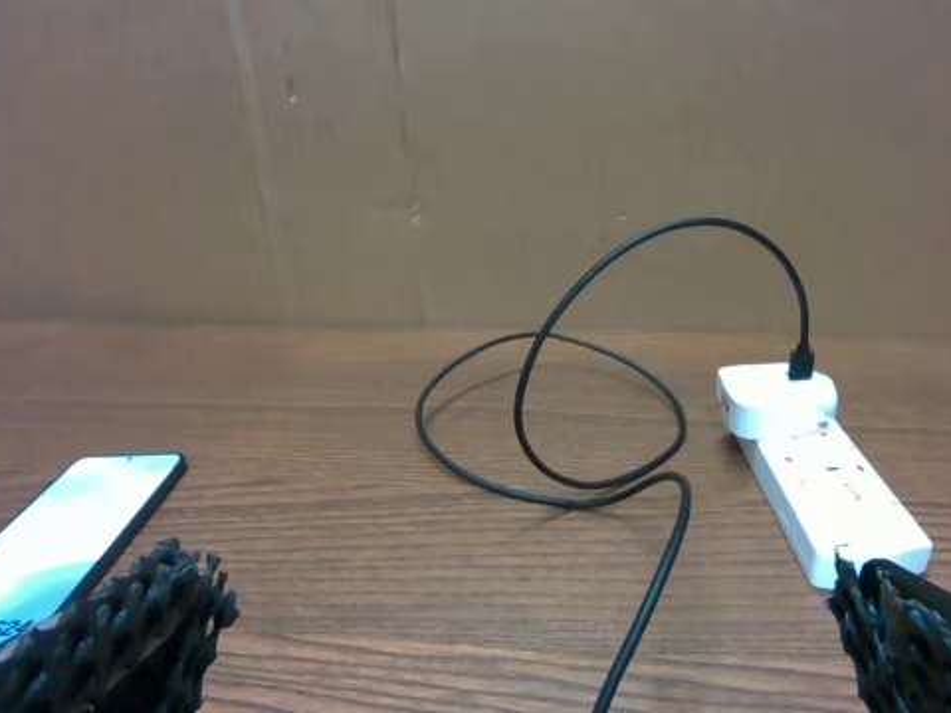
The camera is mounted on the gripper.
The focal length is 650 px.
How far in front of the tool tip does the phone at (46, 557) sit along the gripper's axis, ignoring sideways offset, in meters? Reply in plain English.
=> The forward offset of the phone at (46, 557) from the gripper's fingertips along the tool axis is 0.196 meters.
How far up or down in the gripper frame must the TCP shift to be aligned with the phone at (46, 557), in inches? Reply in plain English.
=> The up/down offset of the phone at (46, 557) from the tool axis, in the gripper's frame, is 6.9 inches down.
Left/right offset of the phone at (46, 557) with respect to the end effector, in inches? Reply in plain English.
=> The left/right gap between the gripper fingers and the phone at (46, 557) measures 10.7 inches left.
